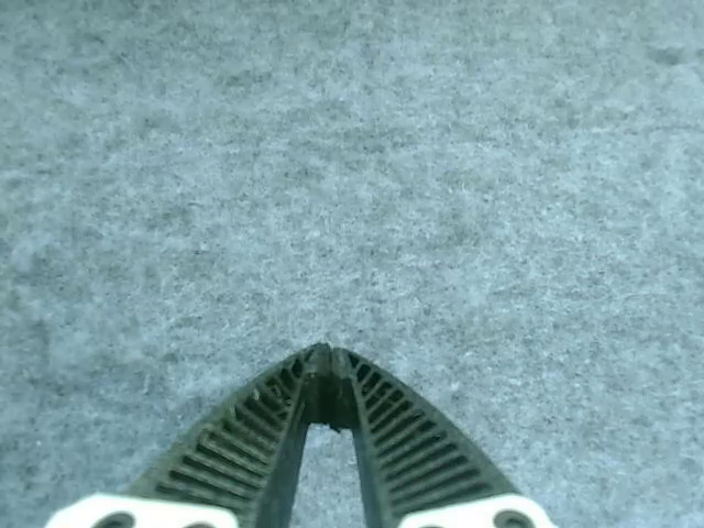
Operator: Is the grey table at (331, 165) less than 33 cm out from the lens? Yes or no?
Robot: Yes.
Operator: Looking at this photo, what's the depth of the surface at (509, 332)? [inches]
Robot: 6.4 in from the camera.
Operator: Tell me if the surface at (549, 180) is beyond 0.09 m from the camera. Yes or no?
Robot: Yes.
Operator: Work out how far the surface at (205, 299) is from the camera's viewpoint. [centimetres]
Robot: It's about 16.1 cm away.
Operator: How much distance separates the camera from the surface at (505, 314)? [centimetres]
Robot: About 16.5 cm from the camera.
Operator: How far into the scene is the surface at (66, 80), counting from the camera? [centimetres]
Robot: I'd estimate 18.9 cm.
